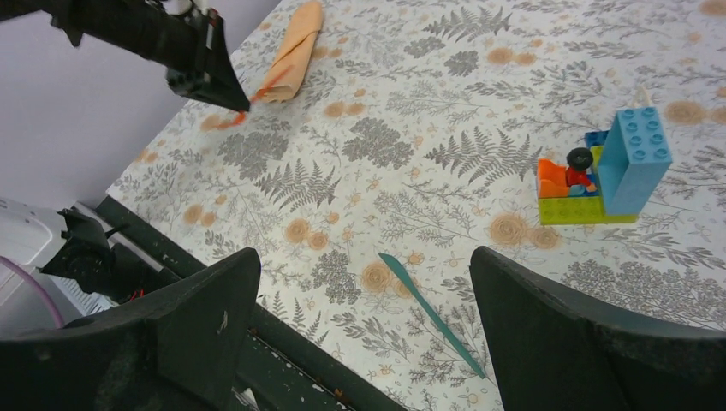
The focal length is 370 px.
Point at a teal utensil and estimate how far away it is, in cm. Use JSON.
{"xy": [396, 267], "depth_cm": 46.9}
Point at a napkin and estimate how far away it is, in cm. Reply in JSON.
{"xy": [306, 21], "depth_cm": 78.4}
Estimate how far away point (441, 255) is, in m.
0.46
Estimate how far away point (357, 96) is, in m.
0.65
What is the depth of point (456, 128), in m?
0.55
